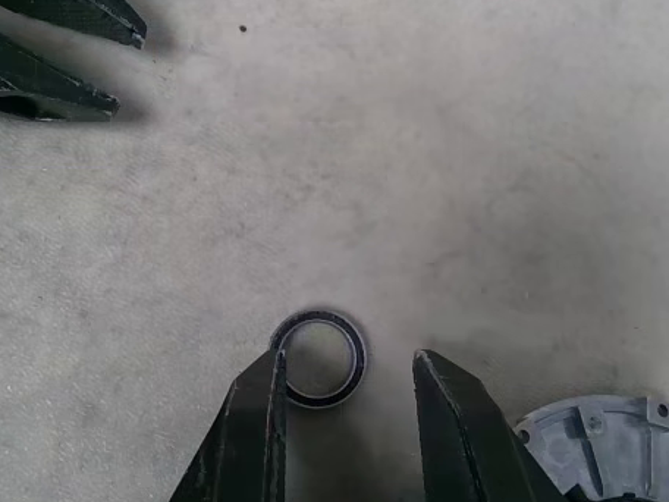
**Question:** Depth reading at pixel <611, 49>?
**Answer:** Somewhere near 14.7 cm.

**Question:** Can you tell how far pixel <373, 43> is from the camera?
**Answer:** Roughly 13.5 cm.

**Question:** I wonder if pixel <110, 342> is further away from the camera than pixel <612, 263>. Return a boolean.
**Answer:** false

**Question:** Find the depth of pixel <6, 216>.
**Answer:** It's about 11.2 cm away.

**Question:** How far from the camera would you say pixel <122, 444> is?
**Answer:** Around 10.7 cm.

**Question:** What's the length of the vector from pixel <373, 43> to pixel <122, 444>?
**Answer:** 10.1 cm

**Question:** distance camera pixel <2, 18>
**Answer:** Approximately 11.9 cm.

